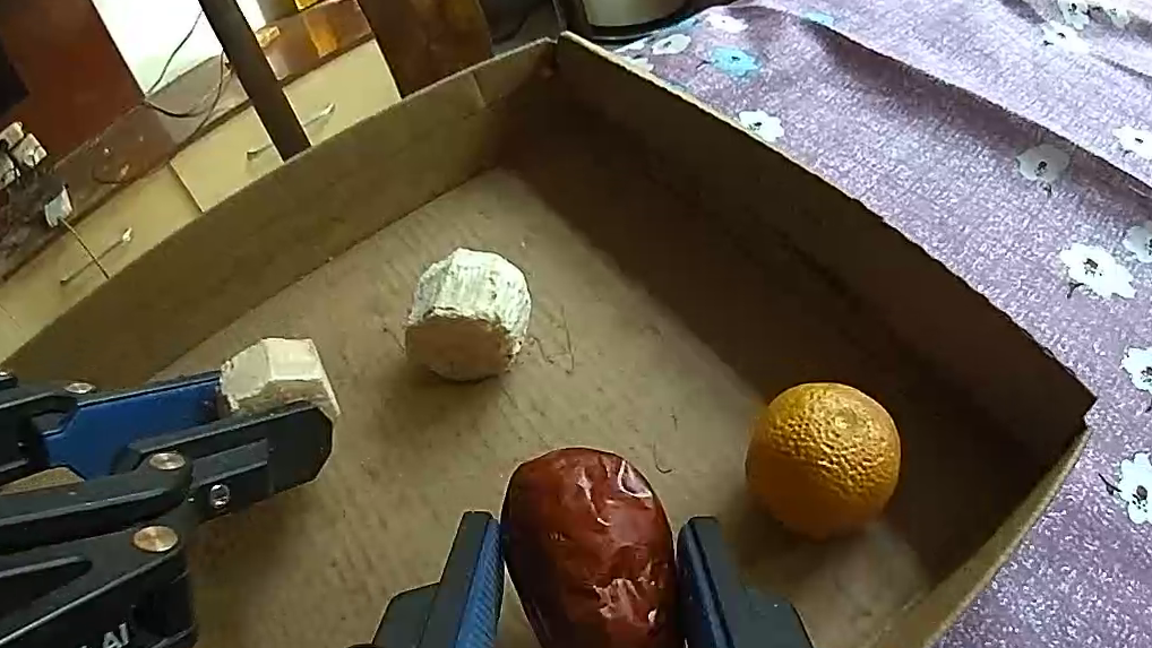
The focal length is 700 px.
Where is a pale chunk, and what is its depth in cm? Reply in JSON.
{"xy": [470, 314], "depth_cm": 16.0}
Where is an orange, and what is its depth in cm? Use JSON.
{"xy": [823, 458], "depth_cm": 12.7}
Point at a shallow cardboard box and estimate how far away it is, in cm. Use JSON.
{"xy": [982, 317], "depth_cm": 13.2}
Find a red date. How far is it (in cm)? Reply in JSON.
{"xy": [594, 580], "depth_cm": 10.2}
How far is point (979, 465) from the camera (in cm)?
14.2
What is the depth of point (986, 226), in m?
0.197
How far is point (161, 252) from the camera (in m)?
0.189
